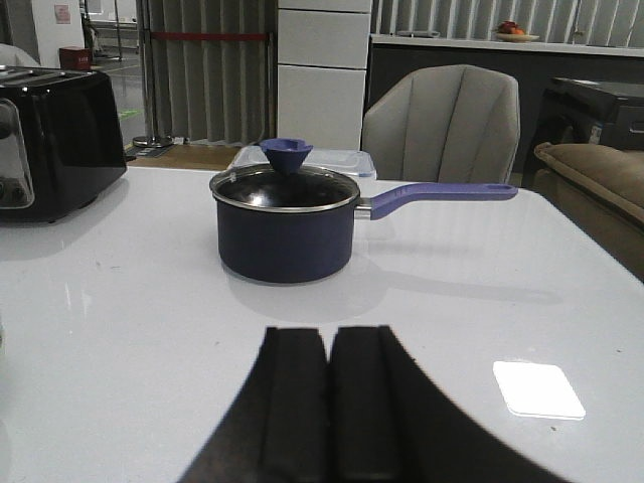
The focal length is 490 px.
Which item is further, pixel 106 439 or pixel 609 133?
pixel 609 133

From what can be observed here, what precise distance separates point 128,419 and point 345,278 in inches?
10.93

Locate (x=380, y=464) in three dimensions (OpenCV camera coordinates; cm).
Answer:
(1.0, 3.6, 7.6)

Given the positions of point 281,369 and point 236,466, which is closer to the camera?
point 236,466

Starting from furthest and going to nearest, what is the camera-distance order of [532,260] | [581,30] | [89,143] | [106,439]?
[581,30]
[89,143]
[532,260]
[106,439]

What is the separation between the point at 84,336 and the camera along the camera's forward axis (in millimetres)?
441

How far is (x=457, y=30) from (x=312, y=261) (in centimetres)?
320.7

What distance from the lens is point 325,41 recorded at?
2859 mm

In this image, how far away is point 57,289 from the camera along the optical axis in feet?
1.686

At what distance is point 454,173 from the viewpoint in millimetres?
1477

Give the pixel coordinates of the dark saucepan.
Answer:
(284, 226)

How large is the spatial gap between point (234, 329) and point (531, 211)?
0.549 m

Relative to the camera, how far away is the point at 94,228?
65.5 cm

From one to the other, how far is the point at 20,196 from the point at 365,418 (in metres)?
0.654

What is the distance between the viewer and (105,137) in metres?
0.751

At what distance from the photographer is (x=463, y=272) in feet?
1.944

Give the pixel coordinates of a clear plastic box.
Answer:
(342, 157)

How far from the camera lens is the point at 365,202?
23.12 inches

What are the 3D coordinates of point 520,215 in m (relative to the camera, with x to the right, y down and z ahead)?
(0.316, -0.022, 0.779)
